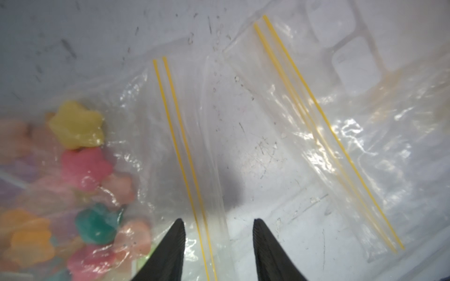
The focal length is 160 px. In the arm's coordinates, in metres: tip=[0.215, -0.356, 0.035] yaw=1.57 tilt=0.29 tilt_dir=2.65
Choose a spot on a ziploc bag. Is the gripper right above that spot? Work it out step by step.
Ziploc bag: at (341, 66)
Where the gripper would land: (218, 209)
Error right in the image ≈ 0.071 m
Error up in the image ≈ 0.089 m
Image right, in the arm's axes = (cos(yaw), sin(yaw)) = (cos(1.57), sin(1.57)) = (0.001, 1.000)
Image up, in the arm's axes = (-sin(yaw), cos(yaw)) = (-1.000, 0.001)
Move = error right · image right + error up · image up = 0.071 · (0.001, 1.000) + 0.089 · (-1.000, 0.001) = (-0.089, 0.071) m
Goal = tip + move = (0.215, -0.356) + (-0.089, 0.071) = (0.126, -0.285) m
Distance to move = √((-0.089)² + 0.071²) = 0.114 m
Lined up (within 0.02 m)? 0.114 ≥ 0.02, so no
